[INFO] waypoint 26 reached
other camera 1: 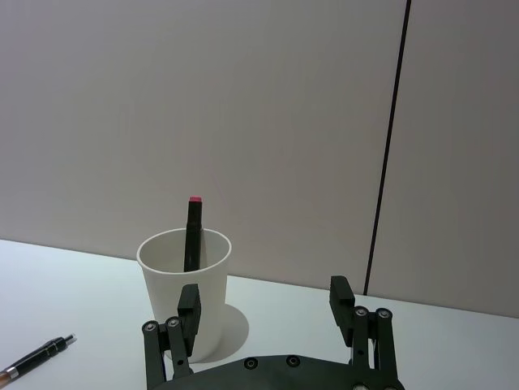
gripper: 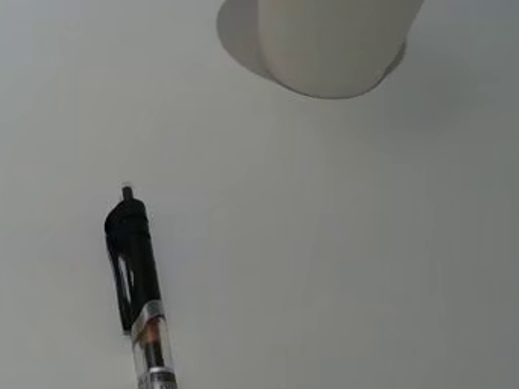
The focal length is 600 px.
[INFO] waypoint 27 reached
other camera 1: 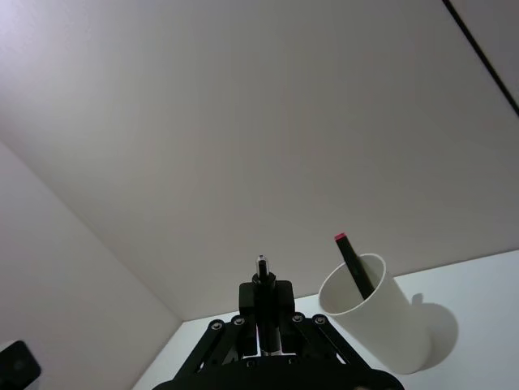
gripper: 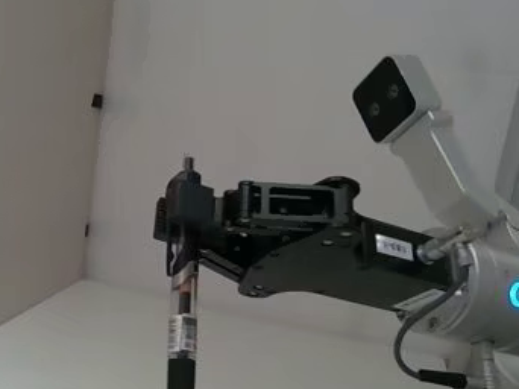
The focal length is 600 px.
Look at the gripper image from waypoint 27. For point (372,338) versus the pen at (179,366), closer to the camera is the pen at (179,366).
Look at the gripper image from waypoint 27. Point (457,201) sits 36 cm from the camera.
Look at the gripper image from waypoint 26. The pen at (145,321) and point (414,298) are 10 cm apart.
